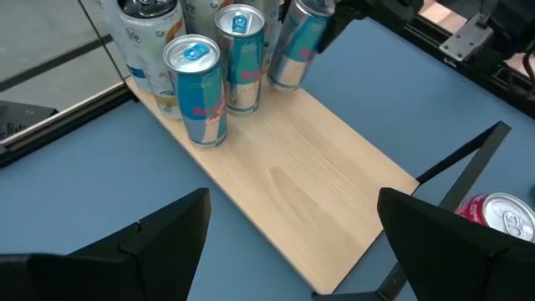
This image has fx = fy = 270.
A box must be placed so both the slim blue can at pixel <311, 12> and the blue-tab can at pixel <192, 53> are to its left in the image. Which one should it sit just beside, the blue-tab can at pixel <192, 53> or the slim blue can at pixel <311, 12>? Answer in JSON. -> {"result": "the slim blue can"}
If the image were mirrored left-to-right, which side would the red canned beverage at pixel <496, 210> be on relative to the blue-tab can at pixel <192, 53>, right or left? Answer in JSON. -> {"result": "left"}
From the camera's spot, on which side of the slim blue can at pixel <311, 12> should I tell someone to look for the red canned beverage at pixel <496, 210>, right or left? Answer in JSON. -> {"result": "right"}
